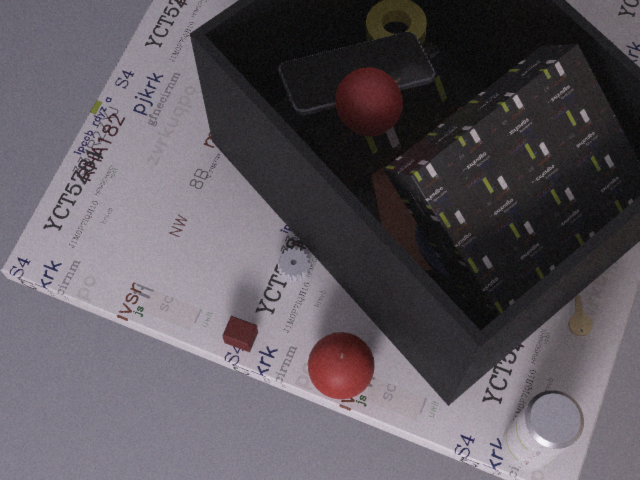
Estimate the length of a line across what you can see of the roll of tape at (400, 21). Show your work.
Real span ~ 6.4 cm
Opposite edges: (367, 18), (426, 24)
Span in the image = sqrt((426 - 367)**2 + (24 - 18)**2) = 59 px
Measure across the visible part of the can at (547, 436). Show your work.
Real span ~ 5.0 cm
Opposite edges: (522, 411), (562, 451)
Span in the image = sqrt((562 - 522)**2 + (451 - 411)**2) = 57 px
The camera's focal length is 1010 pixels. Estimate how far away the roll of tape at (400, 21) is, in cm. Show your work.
Distance = focal length * real span / span in the image = 1010 * 6.4 / 59 = 109.6 cm
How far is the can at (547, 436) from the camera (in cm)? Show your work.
Distance = focal length * real span / span in the image = 1010 * 5.0 / 57 = 88.6 cm
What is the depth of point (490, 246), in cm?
92.3
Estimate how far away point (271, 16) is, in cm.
101.0
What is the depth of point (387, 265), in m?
0.903
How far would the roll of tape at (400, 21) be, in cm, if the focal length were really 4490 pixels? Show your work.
Distance = focal length * real span / span in the image = 4490 * 6.4 / 59 = 487.1 cm
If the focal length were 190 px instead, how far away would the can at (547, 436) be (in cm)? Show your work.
Distance = focal length * real span / span in the image = 190 * 5.0 / 57 = 16.7 cm
